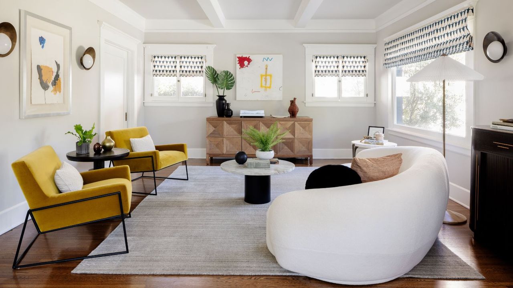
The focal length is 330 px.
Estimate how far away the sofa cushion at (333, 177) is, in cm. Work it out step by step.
Endpoints: (305, 182), (360, 177)
Real span ≈ 36.2 cm
Span in pixels = √((360 − 305)² + (182 − 177)²) = 55 px
Depth = focal length × real span / span in pixels = 330 × 36.2 / 55 = 217.2 cm
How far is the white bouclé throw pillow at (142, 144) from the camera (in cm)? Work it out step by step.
Endpoints: (131, 146), (153, 142)
Real span ≈ 30.3 cm
Span in pixels = √((153 − 131)² + (146 − 142)²) = 22 px
Depth = focal length × real span / span in pixels = 330 × 30.3 / 22 = 454.5 cm
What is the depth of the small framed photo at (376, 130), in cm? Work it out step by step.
Endpoints: (367, 131), (384, 132)
Real span ≈ 27.3 cm
Span in pixels = √((384 − 367)² + (132 − 131)²) = 17 px
Depth = focal length × real span / span in pixels = 330 × 27.3 / 17 = 529.9 cm
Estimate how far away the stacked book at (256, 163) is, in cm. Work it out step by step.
Endpoints: (245, 163), (270, 163)
Real span ≈ 27.2 cm
Span in pixels = 270 − 245 = 25 px
Depth = focal length × real span / span in pixels = 330 × 27.2 / 25 = 359.0 cm
